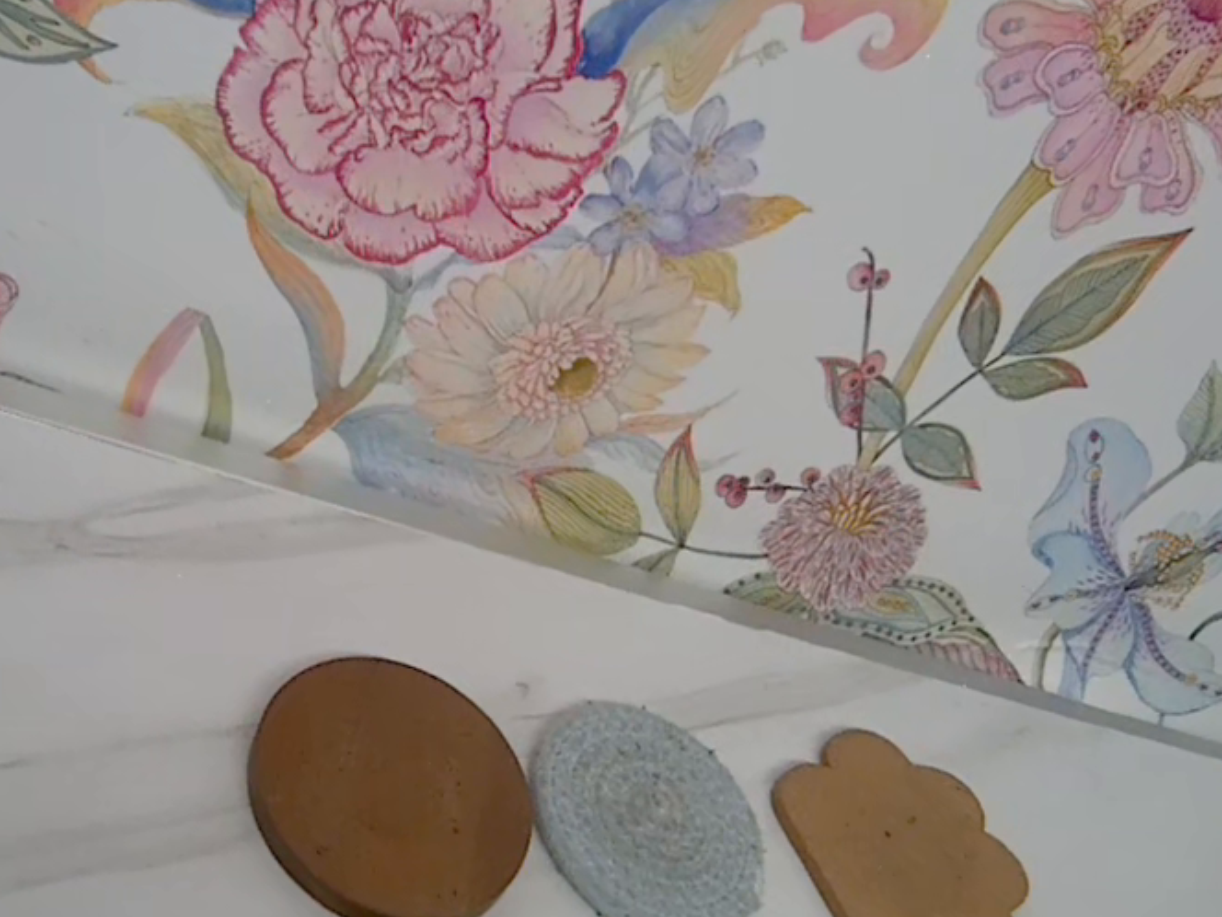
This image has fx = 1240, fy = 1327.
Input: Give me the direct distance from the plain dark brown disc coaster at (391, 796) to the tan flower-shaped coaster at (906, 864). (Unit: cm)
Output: Roughly 23.8 cm
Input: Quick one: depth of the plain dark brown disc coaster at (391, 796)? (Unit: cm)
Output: Roughly 44.8 cm
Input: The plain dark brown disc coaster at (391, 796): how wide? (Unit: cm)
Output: Roughly 10.6 cm
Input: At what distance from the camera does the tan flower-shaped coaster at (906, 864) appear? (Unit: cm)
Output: Roughly 53.4 cm
